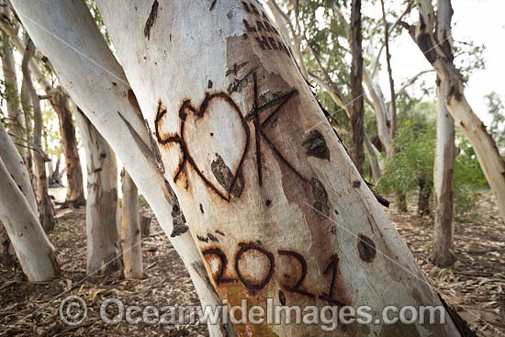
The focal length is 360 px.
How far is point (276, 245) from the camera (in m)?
0.590
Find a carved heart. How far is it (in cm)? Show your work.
Location: (212, 142)
Edge pixels: (202, 102), (229, 199)
Size in the image = √((229 - 202)² + (199 - 102)²) = 101 px
Physical size ≈ 17.4 cm
Depth = focal length × physical size / size in the image = 360 × 17.4 / 101 = 62.0 cm
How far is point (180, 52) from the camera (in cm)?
62.4
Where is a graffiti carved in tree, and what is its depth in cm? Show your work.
Location: (218, 163)
Edge pixels: (178, 163), (297, 94)
Size in the image = √((297 - 178)² + (163 - 94)²) = 138 px
Physical size ≈ 23.7 cm
Depth = focal length × physical size / size in the image = 360 × 23.7 / 138 = 61.8 cm
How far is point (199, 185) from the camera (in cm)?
63.3
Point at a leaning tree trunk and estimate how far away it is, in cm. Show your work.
Location: (38, 142)
Edge pixels: (28, 43), (47, 230)
Size in the image = √((47 - 28)² + (230 - 43)²) = 188 px
Physical size ≈ 180.2 cm
Depth = focal length × physical size / size in the image = 360 × 180.2 / 188 = 345.1 cm
